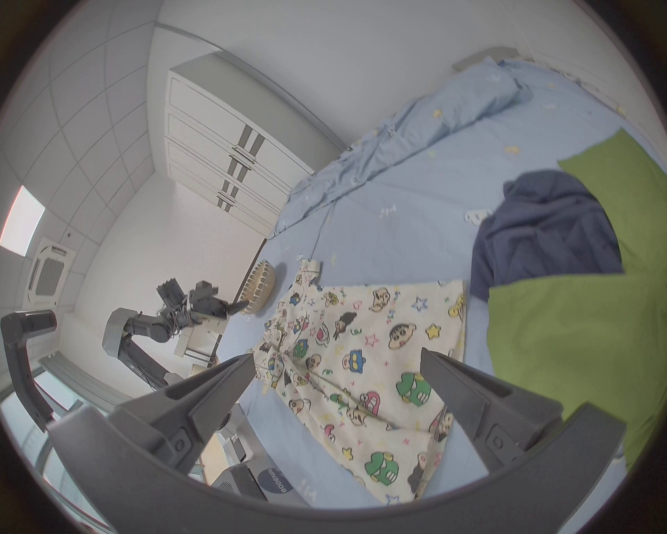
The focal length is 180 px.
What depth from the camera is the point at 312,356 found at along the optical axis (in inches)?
14.70

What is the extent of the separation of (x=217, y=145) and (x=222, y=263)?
1813mm

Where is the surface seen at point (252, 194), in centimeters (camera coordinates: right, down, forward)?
(-87.0, -79.3, 176.1)

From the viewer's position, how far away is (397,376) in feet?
0.719

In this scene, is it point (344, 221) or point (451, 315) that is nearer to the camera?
point (451, 315)

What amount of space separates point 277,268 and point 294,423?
2.247ft

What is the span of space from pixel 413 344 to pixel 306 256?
1.696ft

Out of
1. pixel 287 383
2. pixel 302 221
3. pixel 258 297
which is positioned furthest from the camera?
pixel 302 221

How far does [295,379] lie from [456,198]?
1.592ft

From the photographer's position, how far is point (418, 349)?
22.5cm

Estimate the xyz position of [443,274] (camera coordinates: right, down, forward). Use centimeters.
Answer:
(17.6, 1.1, 25.8)

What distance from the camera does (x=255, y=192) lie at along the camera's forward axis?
5.622ft

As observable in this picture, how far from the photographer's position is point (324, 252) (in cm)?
58.6

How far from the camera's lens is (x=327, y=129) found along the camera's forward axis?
4.649ft

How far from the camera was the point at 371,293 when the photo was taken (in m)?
0.347

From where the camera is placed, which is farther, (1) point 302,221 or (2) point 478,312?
(1) point 302,221

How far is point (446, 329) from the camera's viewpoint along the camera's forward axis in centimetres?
21.1

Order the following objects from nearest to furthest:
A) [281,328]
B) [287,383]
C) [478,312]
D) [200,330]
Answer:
[478,312]
[287,383]
[281,328]
[200,330]

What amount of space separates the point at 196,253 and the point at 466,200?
3128mm

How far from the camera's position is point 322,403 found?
278mm

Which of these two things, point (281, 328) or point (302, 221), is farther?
point (302, 221)

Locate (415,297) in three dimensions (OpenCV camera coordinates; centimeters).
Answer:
(13.3, 4.8, 27.1)

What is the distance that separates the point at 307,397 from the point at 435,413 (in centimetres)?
22.7
